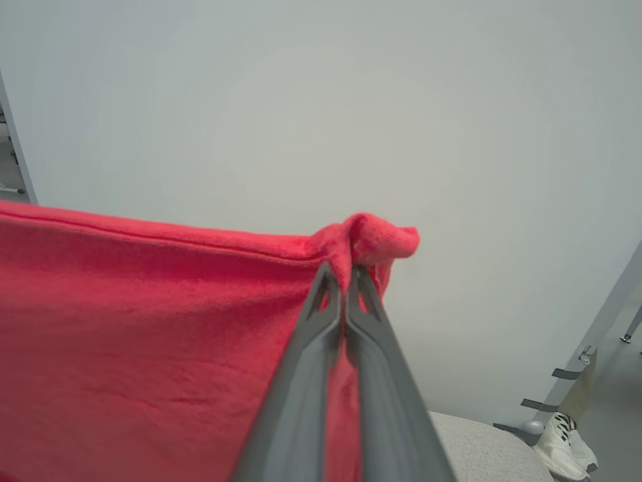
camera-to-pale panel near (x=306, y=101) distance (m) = 0.51
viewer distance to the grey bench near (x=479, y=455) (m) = 0.44
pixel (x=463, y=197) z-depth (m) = 0.50
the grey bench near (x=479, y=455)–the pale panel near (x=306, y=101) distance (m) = 0.57
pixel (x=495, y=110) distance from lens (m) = 0.44
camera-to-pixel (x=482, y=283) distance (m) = 0.55
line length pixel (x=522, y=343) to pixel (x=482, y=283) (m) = 0.15
